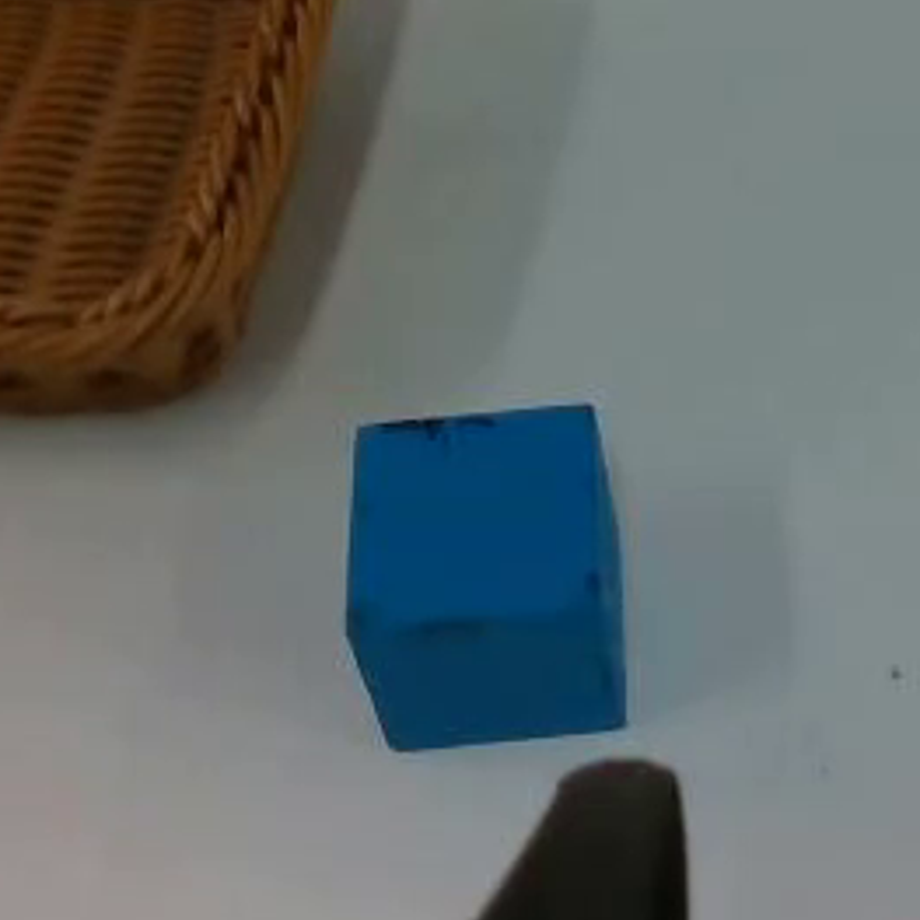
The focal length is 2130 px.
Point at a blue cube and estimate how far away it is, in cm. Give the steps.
Pixel: (480, 589)
Edges: (467, 418), (496, 739)
Span in the image = √((496 − 467)² + (739 − 418)²) = 322 px
True span ≈ 6.5 cm
Distance = focal length × true span ÷ span in the image = 2130 × 6.5 ÷ 322 = 43.0 cm
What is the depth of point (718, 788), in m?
0.43
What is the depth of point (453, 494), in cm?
41.7
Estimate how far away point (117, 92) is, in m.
0.56
